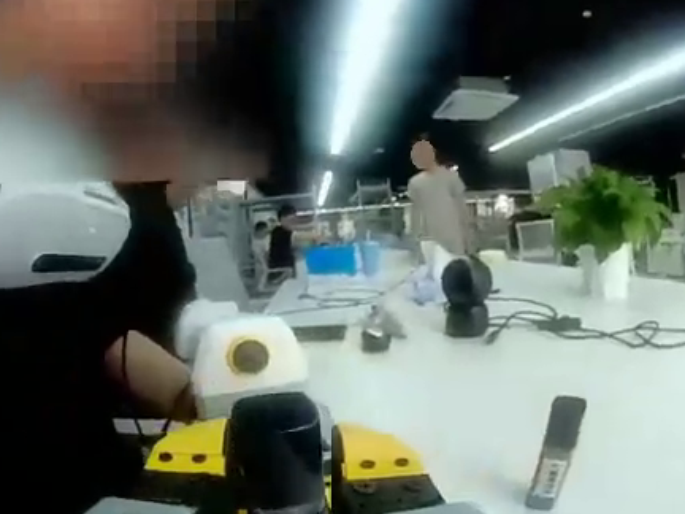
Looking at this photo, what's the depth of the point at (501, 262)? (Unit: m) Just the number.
1.42
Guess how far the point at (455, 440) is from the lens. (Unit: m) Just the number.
0.26
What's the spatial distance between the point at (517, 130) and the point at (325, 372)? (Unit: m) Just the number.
5.03
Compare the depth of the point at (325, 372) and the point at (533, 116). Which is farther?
point at (533, 116)
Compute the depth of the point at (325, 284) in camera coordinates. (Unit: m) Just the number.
1.28
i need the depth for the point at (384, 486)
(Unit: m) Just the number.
0.07
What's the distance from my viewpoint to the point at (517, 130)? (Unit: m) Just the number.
4.23
